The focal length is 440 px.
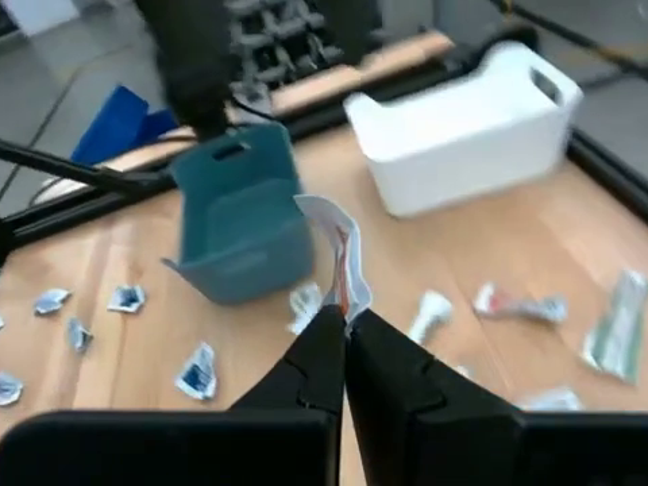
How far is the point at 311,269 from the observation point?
1.427 feet

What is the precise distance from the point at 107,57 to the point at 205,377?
5.075 meters

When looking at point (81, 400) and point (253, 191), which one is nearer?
point (81, 400)

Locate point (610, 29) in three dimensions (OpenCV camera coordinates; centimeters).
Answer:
(157.2, -117.6, 248.8)

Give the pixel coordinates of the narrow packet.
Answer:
(335, 300)

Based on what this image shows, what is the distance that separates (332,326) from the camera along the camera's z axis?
8.8 centimetres

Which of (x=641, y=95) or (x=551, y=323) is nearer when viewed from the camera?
(x=551, y=323)

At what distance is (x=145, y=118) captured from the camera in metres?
2.494

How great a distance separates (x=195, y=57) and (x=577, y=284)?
1.487 ft

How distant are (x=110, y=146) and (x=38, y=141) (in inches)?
59.26

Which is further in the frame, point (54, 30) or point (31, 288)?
point (54, 30)

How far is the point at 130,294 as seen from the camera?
1.580ft

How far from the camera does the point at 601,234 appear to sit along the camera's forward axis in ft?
1.243

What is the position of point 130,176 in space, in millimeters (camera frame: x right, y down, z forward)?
(-281, -97, 615)

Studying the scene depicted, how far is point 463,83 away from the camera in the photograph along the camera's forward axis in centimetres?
51.6

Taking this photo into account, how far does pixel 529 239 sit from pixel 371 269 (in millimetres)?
141

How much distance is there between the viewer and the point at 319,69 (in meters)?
2.239

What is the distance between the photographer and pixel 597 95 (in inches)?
82.56
